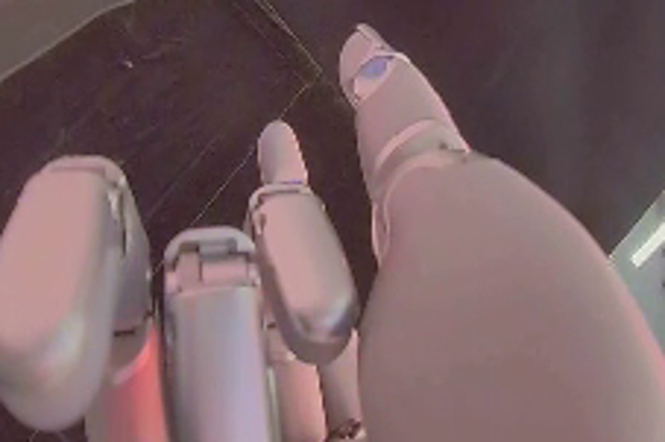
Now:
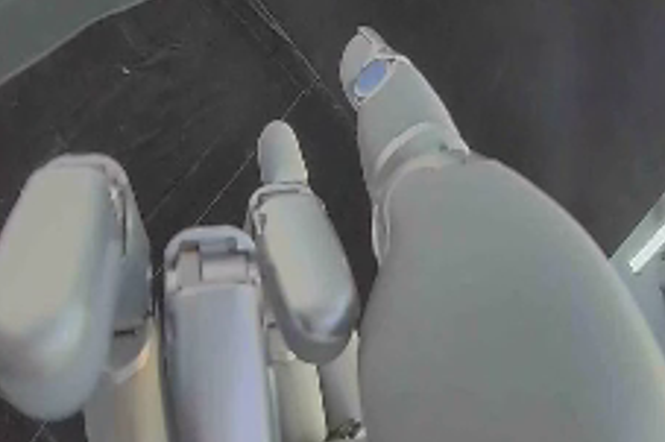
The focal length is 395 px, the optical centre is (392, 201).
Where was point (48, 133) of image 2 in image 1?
[52, 126]
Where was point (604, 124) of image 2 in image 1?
[606, 119]
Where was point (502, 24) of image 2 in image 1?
[503, 19]
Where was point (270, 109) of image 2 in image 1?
[273, 104]
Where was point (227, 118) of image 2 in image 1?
[229, 112]
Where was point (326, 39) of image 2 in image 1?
[328, 34]
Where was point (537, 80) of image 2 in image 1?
[538, 75]
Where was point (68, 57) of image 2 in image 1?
[72, 51]
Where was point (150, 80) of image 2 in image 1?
[153, 74]
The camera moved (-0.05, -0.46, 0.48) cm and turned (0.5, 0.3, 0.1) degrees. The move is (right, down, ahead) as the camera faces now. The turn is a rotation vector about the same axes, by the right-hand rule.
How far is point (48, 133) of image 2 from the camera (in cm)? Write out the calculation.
Same point in image 1: (52, 126)
Lens distortion: too large to triangulate
Estimated depth ≈ 59.2 cm
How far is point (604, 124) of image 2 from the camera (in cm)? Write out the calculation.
Same point in image 1: (606, 119)
Lens distortion: too large to triangulate
Estimated depth ≈ 102.2 cm
